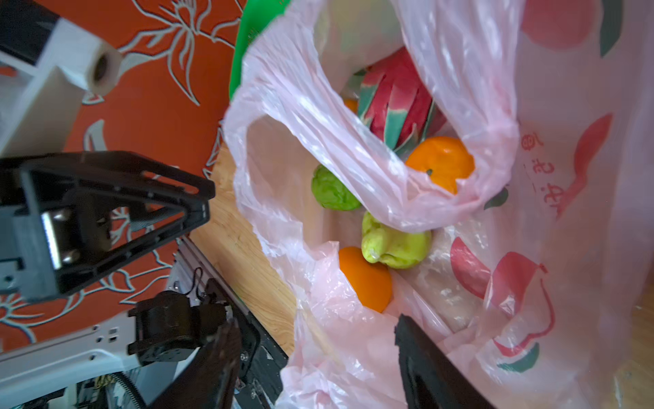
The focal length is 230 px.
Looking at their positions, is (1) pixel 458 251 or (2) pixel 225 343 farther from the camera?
(1) pixel 458 251

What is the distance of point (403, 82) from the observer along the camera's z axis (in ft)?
0.74

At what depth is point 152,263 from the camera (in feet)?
2.02

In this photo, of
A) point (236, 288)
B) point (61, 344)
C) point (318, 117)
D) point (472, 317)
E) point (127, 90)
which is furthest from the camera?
point (127, 90)

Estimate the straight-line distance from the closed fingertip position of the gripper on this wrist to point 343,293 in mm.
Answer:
112

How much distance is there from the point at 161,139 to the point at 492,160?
0.66 m

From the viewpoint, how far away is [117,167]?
0.623ft

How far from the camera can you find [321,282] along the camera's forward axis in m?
0.21

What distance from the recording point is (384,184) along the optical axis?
113mm

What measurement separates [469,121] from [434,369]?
3.39 inches

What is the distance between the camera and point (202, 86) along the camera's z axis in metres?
0.59

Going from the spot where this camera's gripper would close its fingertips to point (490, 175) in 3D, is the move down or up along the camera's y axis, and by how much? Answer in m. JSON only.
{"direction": "up", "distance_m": 0.059}

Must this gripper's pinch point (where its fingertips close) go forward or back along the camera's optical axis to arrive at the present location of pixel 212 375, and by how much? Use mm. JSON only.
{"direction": "back", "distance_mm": 25}

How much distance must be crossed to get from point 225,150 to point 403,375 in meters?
0.60

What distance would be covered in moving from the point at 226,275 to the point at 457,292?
16.44 inches

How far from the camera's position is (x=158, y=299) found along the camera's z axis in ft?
1.18

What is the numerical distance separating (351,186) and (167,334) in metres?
0.36

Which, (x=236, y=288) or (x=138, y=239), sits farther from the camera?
(x=236, y=288)

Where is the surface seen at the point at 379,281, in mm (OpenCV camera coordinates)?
(60, 77, 228)

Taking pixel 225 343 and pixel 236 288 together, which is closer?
pixel 225 343

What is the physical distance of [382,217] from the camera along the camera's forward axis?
0.391 ft

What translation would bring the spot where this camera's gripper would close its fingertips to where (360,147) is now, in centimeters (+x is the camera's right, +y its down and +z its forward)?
(2.1, -7.4, 1.8)

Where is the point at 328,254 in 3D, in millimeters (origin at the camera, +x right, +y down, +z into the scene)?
(9, 48, 209)

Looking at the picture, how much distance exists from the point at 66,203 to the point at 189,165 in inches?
21.94

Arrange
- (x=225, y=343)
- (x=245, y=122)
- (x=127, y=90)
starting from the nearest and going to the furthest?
(x=225, y=343)
(x=245, y=122)
(x=127, y=90)

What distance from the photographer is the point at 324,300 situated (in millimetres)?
210

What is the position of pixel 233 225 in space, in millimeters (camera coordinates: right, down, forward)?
(-189, 56, 501)
